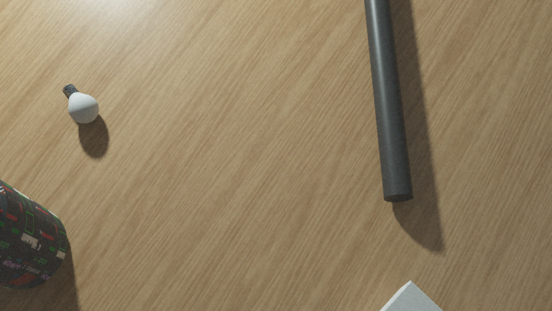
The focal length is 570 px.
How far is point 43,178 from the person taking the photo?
0.517 meters

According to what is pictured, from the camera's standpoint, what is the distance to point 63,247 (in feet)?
1.579

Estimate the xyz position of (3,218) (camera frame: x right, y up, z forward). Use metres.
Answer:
(-0.183, -0.042, 0.385)

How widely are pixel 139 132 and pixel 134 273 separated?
0.129 metres

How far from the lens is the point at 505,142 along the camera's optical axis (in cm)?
51.3

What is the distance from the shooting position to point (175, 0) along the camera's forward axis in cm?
57.9

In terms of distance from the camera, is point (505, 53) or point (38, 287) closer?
point (38, 287)

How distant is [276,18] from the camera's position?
1.860 ft

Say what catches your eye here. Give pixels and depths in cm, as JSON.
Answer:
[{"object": "bulb", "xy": [81, 105], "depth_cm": 51.2}]

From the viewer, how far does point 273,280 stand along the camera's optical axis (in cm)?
47.8

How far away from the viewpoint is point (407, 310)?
419mm

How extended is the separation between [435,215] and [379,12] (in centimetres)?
19.3

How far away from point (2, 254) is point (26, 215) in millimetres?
33

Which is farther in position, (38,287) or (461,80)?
(461,80)

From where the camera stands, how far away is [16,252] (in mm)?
411

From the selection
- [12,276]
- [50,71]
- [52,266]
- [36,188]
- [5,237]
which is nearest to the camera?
[5,237]

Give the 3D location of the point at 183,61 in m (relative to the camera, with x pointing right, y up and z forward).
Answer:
(-0.089, 0.091, 0.554)

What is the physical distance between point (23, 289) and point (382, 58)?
1.213 ft
